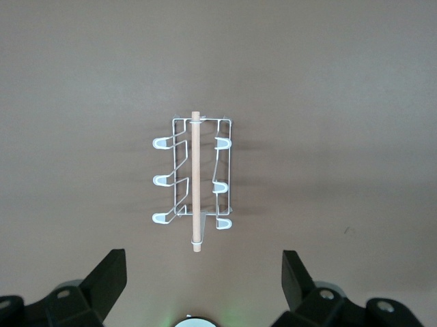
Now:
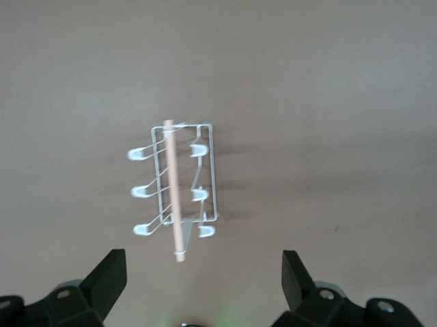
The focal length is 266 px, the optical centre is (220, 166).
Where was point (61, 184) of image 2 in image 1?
[77, 170]
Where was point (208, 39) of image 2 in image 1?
[234, 35]
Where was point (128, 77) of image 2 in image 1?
[152, 67]
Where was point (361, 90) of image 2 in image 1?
[381, 96]
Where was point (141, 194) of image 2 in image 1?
[161, 183]
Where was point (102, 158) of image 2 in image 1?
[120, 146]
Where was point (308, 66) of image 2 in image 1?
[331, 68]
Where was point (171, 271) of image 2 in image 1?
[180, 262]
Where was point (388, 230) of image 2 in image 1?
[396, 235]
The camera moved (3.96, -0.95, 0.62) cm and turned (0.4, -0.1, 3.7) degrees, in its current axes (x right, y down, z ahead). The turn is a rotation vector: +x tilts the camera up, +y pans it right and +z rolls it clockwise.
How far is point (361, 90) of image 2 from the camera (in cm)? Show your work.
Match in image 1: (381, 96)
Lens distortion: small
Without the rotation = (381, 96) rotated by (-0.4, 0.1, -3.7) degrees = (377, 88)
Disparity in x = 377 − 361 = 16 px
Pixels from centre = 377 − 220 = 157 px
Depth = (focal length × move right − pixels from centre × move ahead) ÷ disparity = (266 × 3.96 − 157 × 0.62) ÷ 16 = (1053.36 − 97.34) ÷ 16 = 956.02 ÷ 16 = 59.8 cm
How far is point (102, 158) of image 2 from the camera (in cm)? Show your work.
Match in image 1: (120, 146)
Lens distortion: small
Without the rotation = (120, 146) rotated by (-0.4, 0.1, -3.7) degrees = (120, 154)
Disparity in x = 120 − 102 = 18 px
Pixels from centre = 120 − 220 = -100 px
Depth = (focal length × move right − pixels from centre × move ahead) ÷ disparity = (266 × 3.96 − (-100) × 0.62) ÷ 18 = (1053.36 − (-62)) ÷ 18 = 1115.36 ÷ 18 = 62.0 cm
